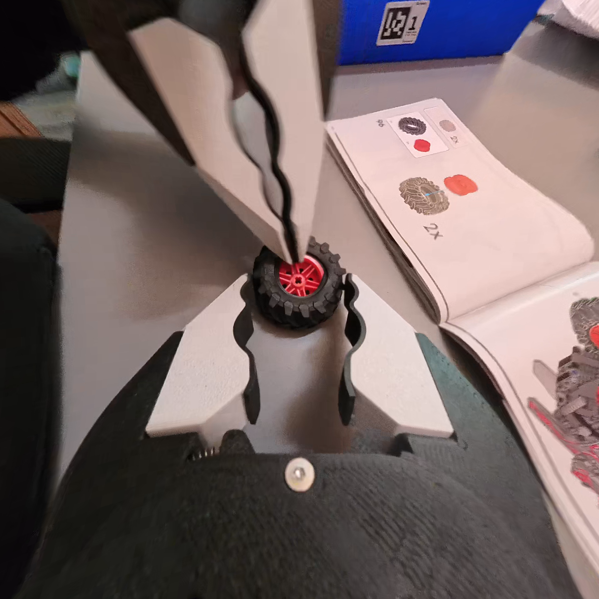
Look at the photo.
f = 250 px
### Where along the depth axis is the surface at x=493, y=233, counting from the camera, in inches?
7.0 inches

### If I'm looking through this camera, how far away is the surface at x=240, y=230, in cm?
18.6 centimeters

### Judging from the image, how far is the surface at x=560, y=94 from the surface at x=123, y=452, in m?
0.431 meters

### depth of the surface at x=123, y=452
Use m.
0.057 meters

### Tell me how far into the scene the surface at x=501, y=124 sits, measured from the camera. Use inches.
9.2 inches

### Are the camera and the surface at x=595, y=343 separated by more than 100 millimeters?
yes

